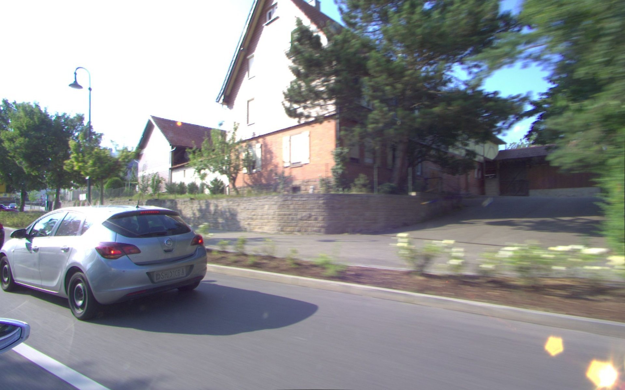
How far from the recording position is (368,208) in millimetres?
13477

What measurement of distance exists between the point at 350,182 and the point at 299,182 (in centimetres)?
343

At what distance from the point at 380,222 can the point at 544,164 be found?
3339cm

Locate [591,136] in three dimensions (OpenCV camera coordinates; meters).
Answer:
(6.49, -1.43, 7.42)

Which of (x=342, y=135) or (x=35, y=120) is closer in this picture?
(x=342, y=135)

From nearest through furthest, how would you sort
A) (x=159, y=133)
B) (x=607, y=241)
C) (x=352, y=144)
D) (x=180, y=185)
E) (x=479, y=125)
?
1. (x=607, y=241)
2. (x=479, y=125)
3. (x=352, y=144)
4. (x=180, y=185)
5. (x=159, y=133)

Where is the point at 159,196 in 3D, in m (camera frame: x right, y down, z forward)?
(-14.18, -0.41, 29.47)

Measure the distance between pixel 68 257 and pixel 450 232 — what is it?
38.0 ft

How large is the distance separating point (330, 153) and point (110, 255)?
513 inches

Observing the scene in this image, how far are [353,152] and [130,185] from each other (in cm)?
4462

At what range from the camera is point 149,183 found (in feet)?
113

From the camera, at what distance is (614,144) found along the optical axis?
26.5ft

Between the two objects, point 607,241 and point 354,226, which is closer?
point 607,241

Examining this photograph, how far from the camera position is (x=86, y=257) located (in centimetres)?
413

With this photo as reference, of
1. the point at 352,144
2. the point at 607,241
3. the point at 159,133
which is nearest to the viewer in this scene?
the point at 607,241

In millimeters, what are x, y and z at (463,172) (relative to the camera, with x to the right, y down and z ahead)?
(7952, -1445, 16923)

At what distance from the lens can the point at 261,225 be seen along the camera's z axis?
49.2ft

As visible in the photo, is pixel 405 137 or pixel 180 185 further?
pixel 180 185

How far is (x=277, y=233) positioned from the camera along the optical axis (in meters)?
14.1

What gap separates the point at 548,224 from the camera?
12500 mm

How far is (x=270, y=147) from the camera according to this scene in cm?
1964

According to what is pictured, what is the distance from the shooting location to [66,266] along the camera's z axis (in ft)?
14.1

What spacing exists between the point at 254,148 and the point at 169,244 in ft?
55.8
